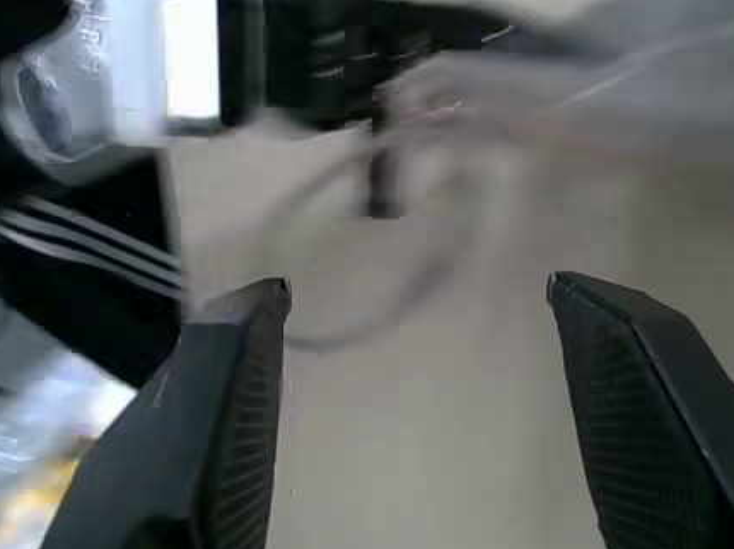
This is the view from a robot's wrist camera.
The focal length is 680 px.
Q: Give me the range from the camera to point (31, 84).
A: about 0.267 m
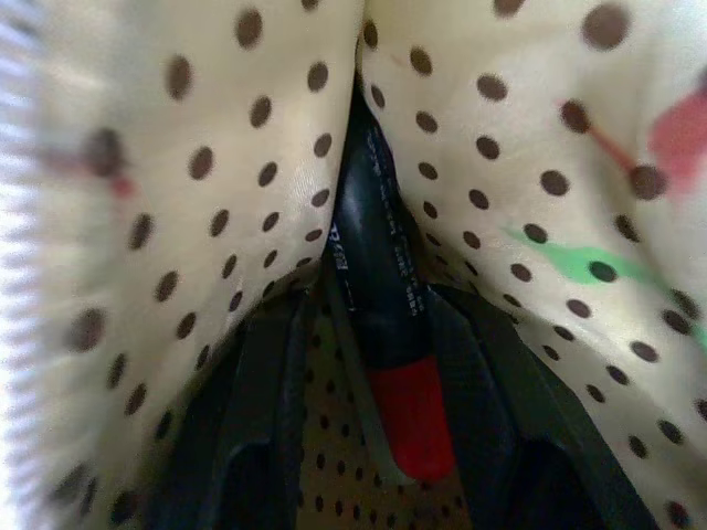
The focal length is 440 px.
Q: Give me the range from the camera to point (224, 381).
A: about 0.069 m
